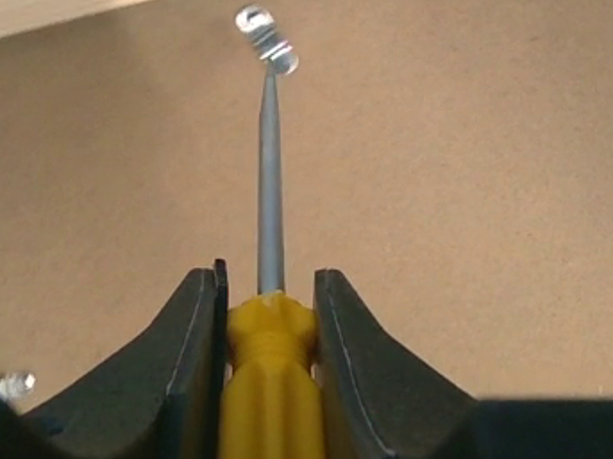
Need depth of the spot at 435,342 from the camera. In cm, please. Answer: 28.1
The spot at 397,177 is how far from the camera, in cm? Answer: 25.5
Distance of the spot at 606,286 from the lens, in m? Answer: 0.286
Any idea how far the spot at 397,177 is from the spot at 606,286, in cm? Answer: 9.3
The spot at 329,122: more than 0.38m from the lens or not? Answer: no
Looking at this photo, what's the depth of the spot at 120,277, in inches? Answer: 10.0
